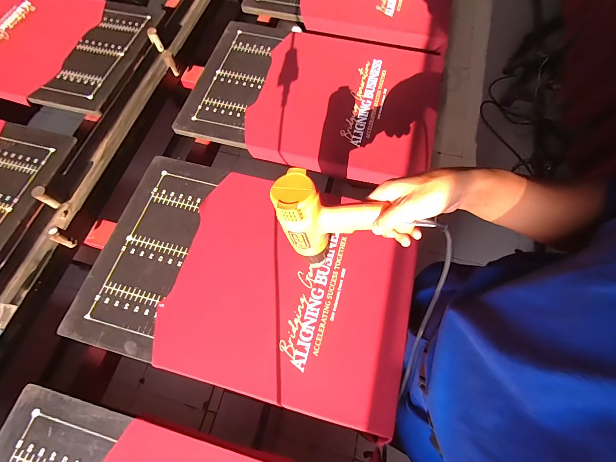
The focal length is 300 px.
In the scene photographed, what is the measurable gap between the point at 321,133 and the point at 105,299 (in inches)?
22.00

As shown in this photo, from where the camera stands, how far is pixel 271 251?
1.918ft

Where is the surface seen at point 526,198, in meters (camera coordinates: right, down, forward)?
(0.257, -0.038, 0.357)

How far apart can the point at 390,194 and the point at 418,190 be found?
37 mm

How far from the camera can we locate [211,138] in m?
0.721

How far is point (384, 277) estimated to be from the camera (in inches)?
22.16

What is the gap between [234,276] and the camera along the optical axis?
1.912 feet

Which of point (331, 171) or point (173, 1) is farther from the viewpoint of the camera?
point (173, 1)

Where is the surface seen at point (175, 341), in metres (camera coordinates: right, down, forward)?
(-0.235, 0.196, 0.535)

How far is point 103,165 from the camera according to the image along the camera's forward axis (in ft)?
2.217

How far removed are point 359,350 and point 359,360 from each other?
0.054 ft

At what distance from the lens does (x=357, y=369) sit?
20.42 inches

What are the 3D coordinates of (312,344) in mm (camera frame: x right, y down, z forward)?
(8, 198, 527)

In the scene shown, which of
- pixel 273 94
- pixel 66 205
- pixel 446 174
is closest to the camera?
pixel 446 174

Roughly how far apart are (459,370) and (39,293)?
0.702 m

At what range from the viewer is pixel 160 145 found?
28.52 inches

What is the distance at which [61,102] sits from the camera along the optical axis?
769 millimetres

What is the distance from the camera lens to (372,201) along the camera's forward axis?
0.397 metres

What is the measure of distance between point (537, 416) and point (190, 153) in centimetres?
77.7

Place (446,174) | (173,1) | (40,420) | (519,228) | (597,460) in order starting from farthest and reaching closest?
(173,1) > (40,420) > (519,228) > (446,174) > (597,460)

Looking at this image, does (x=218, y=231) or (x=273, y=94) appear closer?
(x=218, y=231)

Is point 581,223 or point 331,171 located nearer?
point 581,223

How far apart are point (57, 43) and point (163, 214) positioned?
2.344ft
